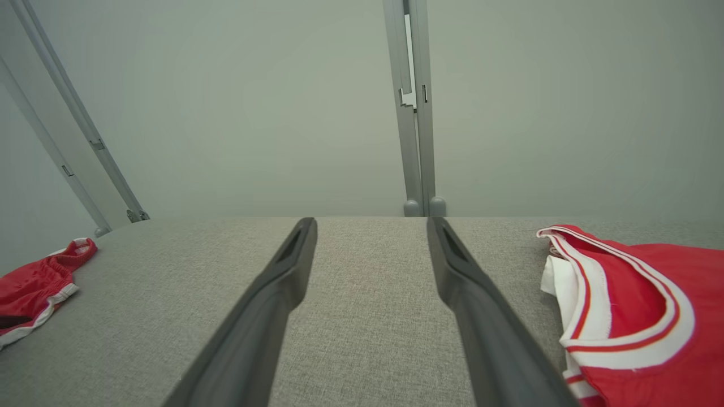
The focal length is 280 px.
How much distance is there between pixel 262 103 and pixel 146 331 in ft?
1.604

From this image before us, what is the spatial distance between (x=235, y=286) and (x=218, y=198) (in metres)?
0.551

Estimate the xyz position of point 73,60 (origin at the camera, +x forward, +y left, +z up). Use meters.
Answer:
(0.655, 0.724, 0.357)

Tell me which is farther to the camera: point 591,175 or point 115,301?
point 591,175

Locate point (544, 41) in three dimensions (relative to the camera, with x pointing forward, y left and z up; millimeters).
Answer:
(441, -302, 264)

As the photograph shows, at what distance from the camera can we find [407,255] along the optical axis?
29.0 cm

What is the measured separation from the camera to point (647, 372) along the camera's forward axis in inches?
5.26

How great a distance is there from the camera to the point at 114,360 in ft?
0.739

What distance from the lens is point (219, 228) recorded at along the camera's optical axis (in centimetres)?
42.1

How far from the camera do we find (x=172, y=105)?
0.654m

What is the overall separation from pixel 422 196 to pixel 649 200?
44.2cm

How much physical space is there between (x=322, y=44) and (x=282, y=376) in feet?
1.761

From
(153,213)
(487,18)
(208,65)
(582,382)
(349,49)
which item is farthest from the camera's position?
(153,213)

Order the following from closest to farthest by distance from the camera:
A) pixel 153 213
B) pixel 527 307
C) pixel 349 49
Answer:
1. pixel 527 307
2. pixel 349 49
3. pixel 153 213

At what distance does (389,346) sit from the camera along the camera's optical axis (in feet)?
0.656

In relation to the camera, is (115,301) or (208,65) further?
(208,65)

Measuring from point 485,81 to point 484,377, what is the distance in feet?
1.766

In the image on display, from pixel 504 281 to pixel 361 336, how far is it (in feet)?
0.435

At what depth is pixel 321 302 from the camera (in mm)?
246

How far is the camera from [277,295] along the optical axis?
75 mm

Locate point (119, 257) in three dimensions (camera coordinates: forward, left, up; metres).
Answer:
(0.384, 0.344, -0.079)

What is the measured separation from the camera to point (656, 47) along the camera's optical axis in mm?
405

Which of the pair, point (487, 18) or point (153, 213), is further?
point (153, 213)
